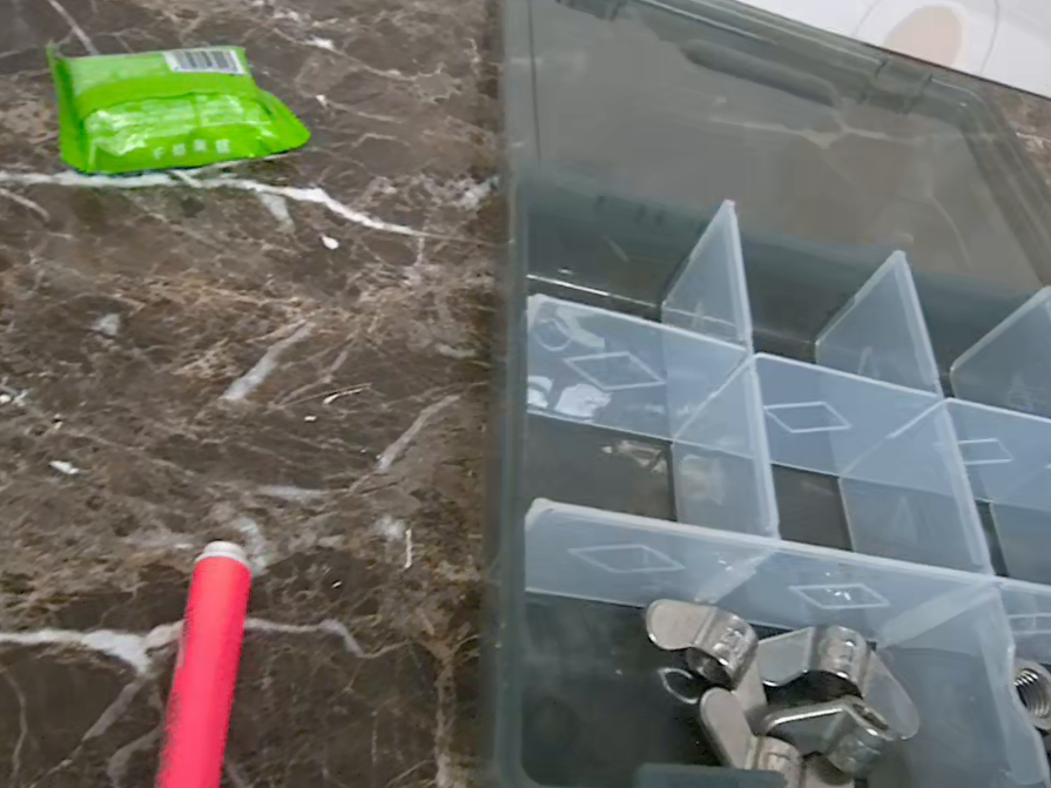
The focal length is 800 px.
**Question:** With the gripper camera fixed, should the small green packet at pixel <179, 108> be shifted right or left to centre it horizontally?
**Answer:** right

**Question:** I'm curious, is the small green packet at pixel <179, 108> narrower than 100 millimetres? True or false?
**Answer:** true

